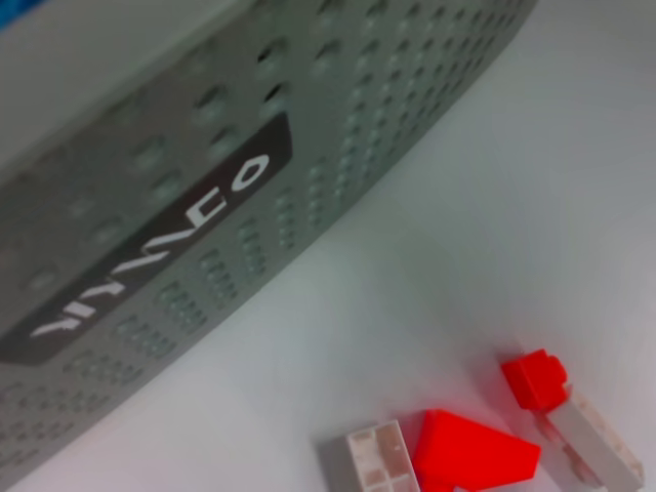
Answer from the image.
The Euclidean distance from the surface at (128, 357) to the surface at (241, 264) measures 1.3in.
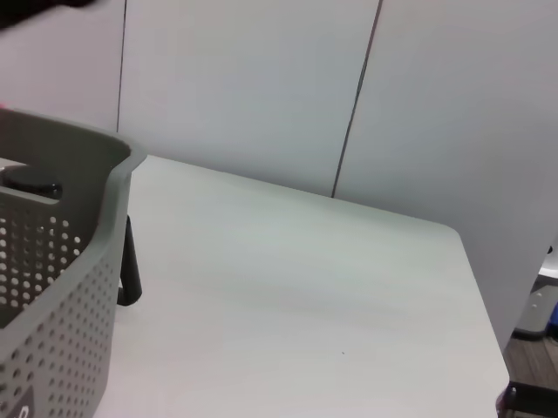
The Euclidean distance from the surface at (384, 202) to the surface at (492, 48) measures 11.0in.
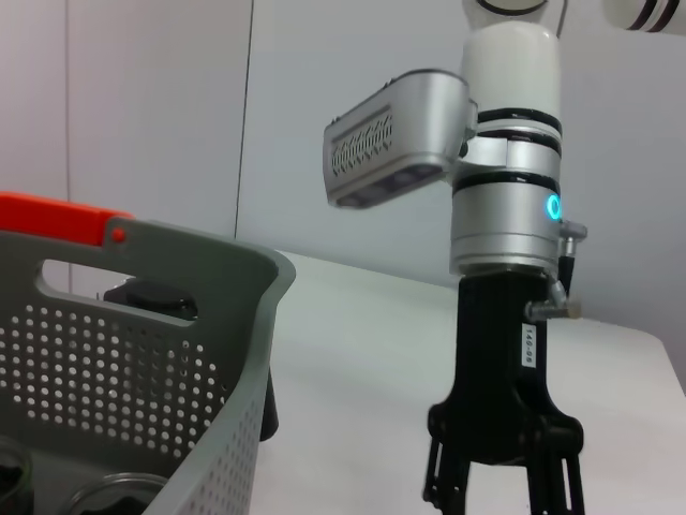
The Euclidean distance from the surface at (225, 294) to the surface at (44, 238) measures 4.8in.
